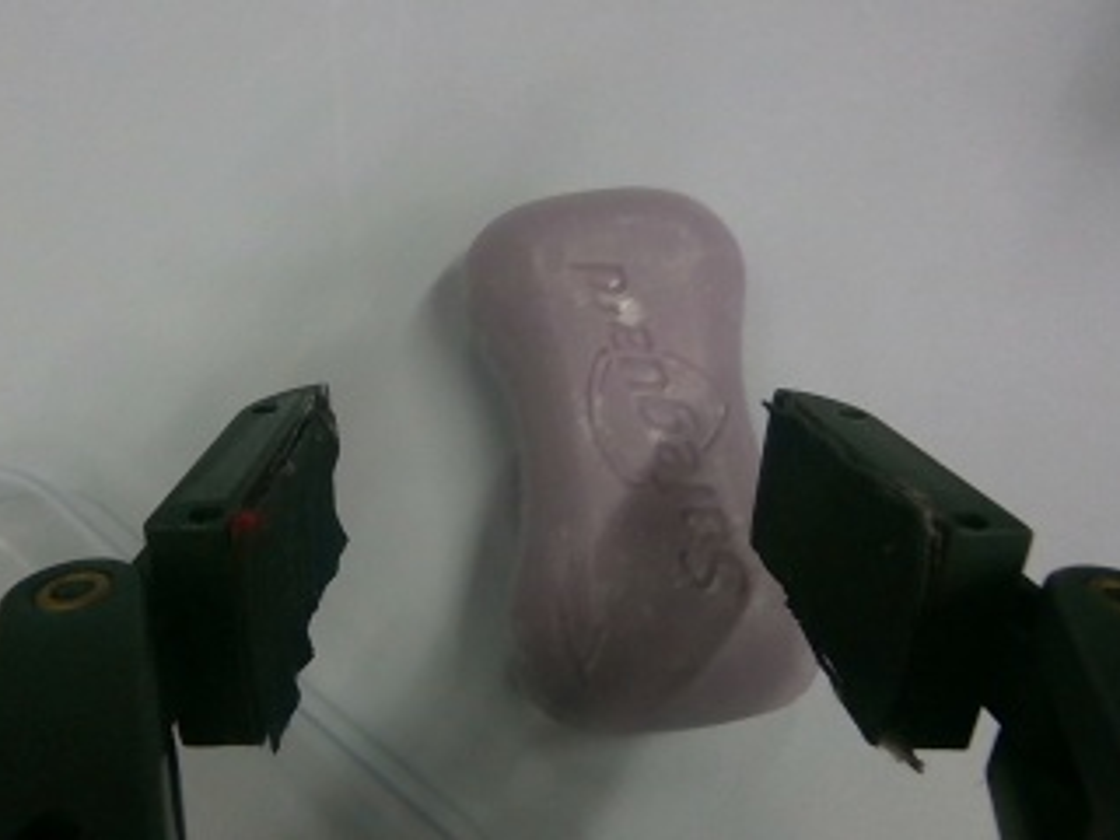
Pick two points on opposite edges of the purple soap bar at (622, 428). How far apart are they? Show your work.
Actual size ≈ 9.0 cm
Opposite edges: (581, 193), (676, 727)
Size in the image = √((676 − 581)² + (727 − 193)²) = 542 px
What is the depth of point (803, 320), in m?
0.156
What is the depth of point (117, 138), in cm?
17.0
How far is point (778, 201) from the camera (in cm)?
16.4
